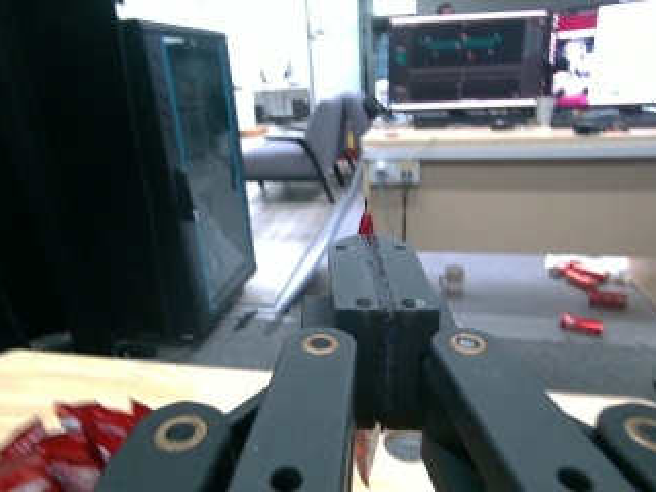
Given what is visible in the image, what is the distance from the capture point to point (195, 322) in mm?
1593

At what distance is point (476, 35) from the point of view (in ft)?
4.98

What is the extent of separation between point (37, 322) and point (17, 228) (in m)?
0.33

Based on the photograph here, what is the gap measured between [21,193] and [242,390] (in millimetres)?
1242

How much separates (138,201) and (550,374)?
1420 millimetres

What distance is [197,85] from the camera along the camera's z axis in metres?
1.66

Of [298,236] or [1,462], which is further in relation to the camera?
[298,236]

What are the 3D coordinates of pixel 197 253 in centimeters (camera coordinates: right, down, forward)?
(-45.3, 2.5, 155.7)

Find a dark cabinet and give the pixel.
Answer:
(189, 175)

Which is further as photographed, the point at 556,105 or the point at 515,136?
the point at 556,105

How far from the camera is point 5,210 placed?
4.403ft

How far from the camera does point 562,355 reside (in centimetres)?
149.0

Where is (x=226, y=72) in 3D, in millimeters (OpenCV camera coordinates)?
(-430, -736, 1889)

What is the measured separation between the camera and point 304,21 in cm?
367.3

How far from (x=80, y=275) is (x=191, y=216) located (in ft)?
1.37

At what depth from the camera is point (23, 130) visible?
125.7 cm

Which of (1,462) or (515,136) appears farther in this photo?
(515,136)

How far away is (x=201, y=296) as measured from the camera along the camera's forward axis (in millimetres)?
1625
